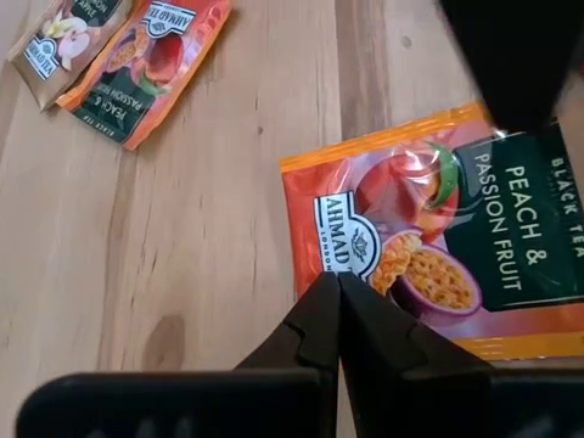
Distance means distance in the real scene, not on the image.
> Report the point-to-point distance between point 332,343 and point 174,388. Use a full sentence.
Point 332,343 and point 174,388 are 0.036 m apart.
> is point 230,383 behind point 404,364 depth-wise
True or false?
false
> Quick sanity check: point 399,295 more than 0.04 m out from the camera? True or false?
true
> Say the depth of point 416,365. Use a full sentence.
The estimated depth of point 416,365 from the camera is 0.058 m.
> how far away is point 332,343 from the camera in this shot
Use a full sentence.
The photo places point 332,343 at a depth of 0.066 m.
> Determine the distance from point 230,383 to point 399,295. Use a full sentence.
The distance separating point 230,383 and point 399,295 is roughly 0.077 m.
